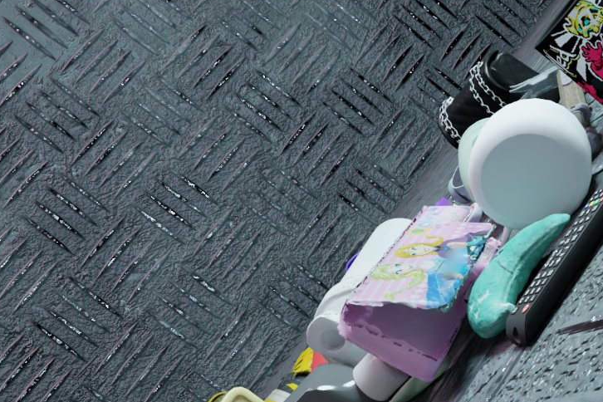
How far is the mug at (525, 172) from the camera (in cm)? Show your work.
Opposite edges: (458, 164), (592, 164)
Real span ≈ 10.6 cm
Span in the image = 592 − 458 = 134 px
Focal length ≈ 760 px
Distance from the camera = focal length × real span / span in the image = 760 × 10.6 / 134 = 60.1 cm
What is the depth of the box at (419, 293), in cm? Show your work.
Opposite edges: (469, 207), (387, 364)
Real span ≈ 14.5 cm
Span in the image = √((469 − 387)² + (364 − 207)²) = 177 px
Distance from the camera = focal length × real span / span in the image = 760 × 14.5 / 177 = 62.3 cm
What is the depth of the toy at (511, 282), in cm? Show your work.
Opposite edges: (553, 214), (480, 337)
Real span ≈ 10.3 cm
Span in the image = √((553 − 480)² + (337 − 214)²) = 143 px
Distance from the camera = focal length × real span / span in the image = 760 × 10.3 / 143 = 54.7 cm
